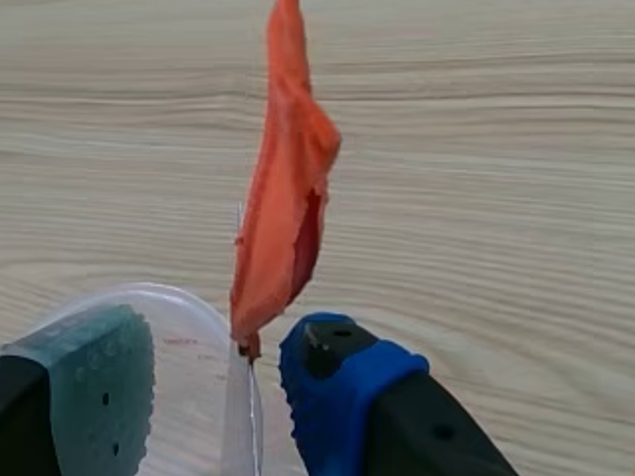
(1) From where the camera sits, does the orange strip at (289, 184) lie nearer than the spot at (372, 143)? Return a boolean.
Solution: True
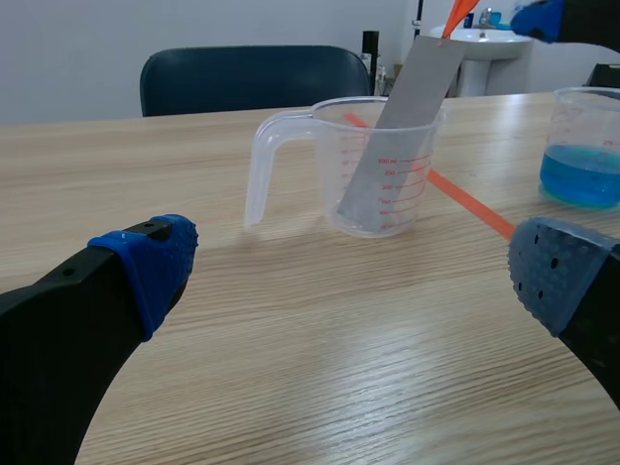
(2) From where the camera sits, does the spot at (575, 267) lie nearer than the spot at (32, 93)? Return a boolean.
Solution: True
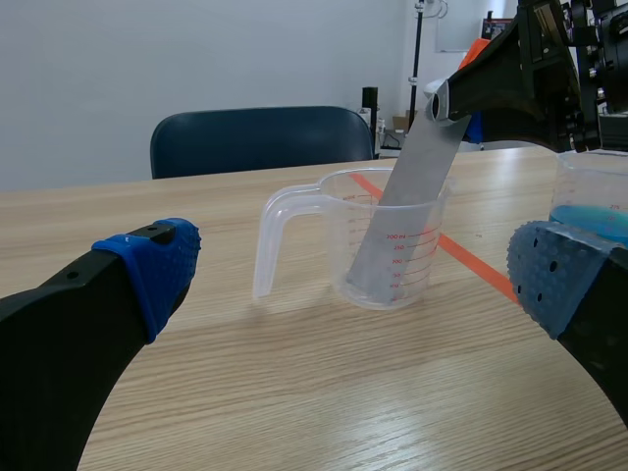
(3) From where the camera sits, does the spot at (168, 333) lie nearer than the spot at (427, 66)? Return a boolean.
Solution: True
